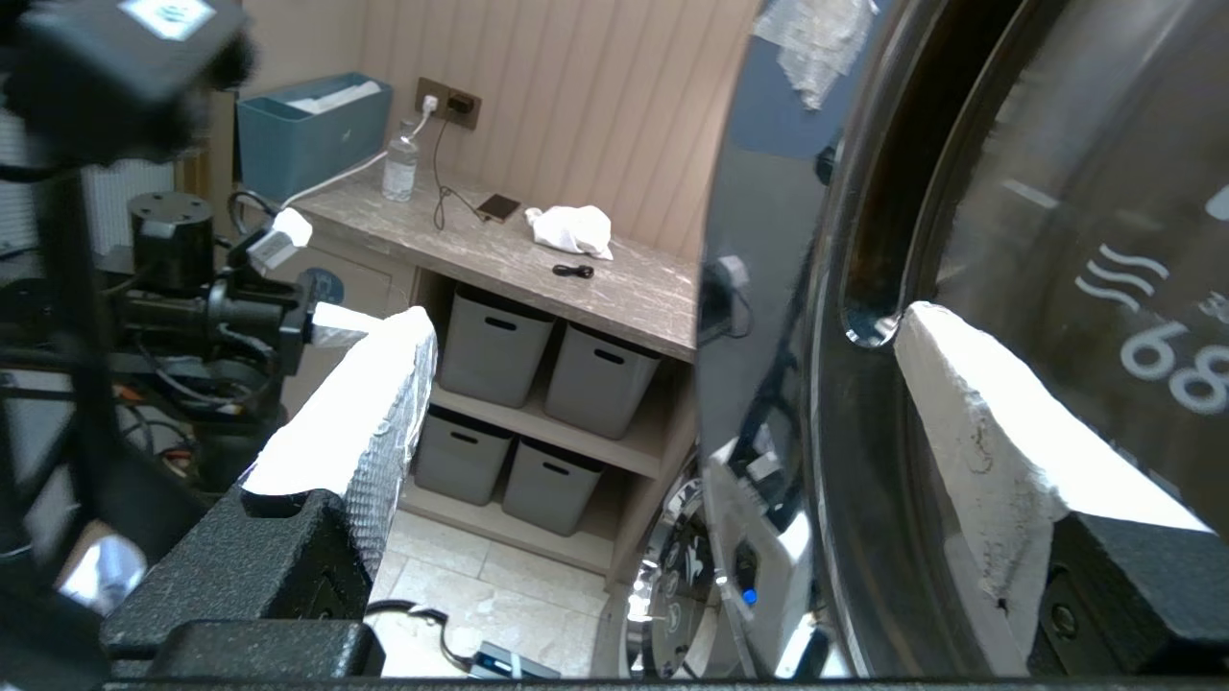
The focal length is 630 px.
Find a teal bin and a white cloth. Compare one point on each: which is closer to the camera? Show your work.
Teal bin: at (311, 131), depth: about 129.7 cm
White cloth: at (573, 229), depth: about 158.6 cm
Depths: 129.7 < 158.6
Closer to the camera: teal bin
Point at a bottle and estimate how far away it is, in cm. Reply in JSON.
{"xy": [398, 164], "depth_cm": 145.0}
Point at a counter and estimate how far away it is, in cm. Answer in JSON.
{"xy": [537, 260], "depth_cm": 149.8}
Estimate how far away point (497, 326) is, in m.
1.519
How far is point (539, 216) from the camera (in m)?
1.604
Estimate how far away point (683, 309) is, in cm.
156.3
